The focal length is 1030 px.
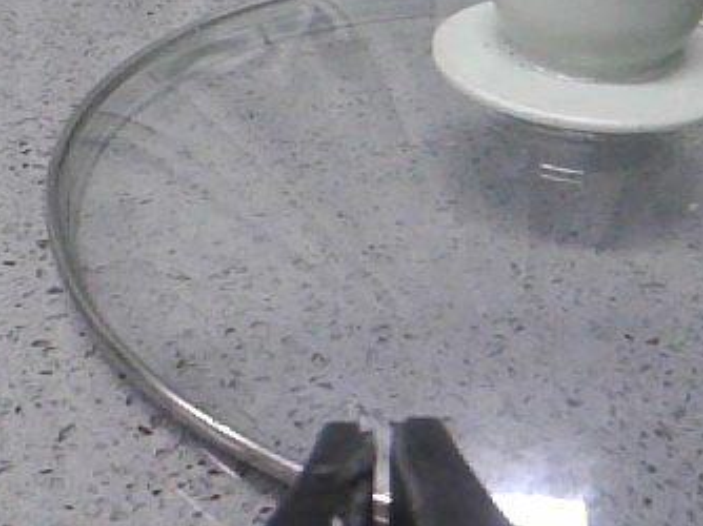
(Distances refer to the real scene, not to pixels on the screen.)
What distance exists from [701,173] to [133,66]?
0.17m

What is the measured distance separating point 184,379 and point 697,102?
0.12m

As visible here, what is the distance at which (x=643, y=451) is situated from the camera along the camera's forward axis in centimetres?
18.5

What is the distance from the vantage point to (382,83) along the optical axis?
0.31m

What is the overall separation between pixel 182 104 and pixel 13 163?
51 millimetres

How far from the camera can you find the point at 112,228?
0.24 m

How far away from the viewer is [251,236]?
0.779 feet

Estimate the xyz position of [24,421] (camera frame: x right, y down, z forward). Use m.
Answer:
(-0.058, 0.028, 0.188)

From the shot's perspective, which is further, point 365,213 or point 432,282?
point 365,213

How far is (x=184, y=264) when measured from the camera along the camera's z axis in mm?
228

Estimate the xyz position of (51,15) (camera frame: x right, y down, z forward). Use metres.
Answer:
(-0.097, -0.080, 0.339)

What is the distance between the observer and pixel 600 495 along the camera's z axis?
0.18 metres

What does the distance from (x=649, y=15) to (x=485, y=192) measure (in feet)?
0.20

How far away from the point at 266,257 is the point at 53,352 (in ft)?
0.17

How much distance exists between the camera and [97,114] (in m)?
0.28

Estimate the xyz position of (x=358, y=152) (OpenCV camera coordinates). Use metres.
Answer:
(0.002, -0.029, 0.272)

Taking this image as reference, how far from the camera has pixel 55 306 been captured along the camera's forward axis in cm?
21.5

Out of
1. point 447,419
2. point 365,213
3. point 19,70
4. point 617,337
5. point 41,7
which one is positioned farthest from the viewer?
point 41,7

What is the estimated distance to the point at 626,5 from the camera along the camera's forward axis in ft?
0.69

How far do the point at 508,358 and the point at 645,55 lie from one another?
0.239 ft

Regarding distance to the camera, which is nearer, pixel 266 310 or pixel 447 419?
pixel 447 419

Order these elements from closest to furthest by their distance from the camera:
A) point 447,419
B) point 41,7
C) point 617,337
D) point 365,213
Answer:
point 447,419 < point 617,337 < point 365,213 < point 41,7

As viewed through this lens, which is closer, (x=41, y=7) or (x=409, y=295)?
(x=409, y=295)
